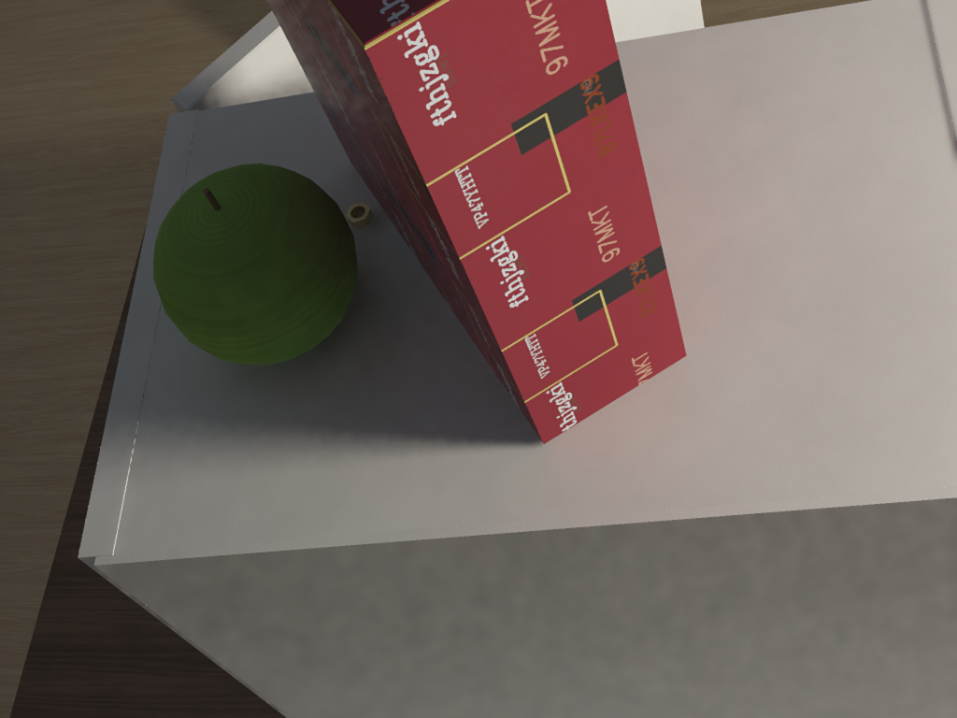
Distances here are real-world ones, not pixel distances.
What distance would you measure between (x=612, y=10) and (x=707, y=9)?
68.68 inches

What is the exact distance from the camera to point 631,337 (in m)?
0.442

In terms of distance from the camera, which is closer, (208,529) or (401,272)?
(208,529)

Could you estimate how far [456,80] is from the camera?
0.321 m

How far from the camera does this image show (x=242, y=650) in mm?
566

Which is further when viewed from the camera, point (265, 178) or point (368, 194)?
point (368, 194)

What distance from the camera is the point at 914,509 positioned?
42.5cm

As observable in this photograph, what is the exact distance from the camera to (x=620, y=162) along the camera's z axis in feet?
1.224

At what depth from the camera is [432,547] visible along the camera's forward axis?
463 millimetres

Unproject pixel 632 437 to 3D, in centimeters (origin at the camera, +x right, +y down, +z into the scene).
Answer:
(5.5, 2.8, 45.8)

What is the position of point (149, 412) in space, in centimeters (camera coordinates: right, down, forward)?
(-13.3, 2.2, 51.9)

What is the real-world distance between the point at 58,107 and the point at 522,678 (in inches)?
97.64

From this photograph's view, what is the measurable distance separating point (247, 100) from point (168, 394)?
0.589 feet

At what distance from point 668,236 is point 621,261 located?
97mm

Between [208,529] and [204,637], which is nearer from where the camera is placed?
[208,529]

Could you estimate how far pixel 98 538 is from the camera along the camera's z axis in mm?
493

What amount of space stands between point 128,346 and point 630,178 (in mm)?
254

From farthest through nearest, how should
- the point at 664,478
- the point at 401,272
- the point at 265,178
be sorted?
the point at 401,272 > the point at 265,178 > the point at 664,478

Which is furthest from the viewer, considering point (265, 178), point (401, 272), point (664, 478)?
point (401, 272)

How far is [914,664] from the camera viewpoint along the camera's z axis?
556mm

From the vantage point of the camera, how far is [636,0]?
812 millimetres

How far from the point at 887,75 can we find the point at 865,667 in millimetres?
252

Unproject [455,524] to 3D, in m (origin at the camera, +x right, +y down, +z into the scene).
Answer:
(-0.008, 0.059, 0.458)
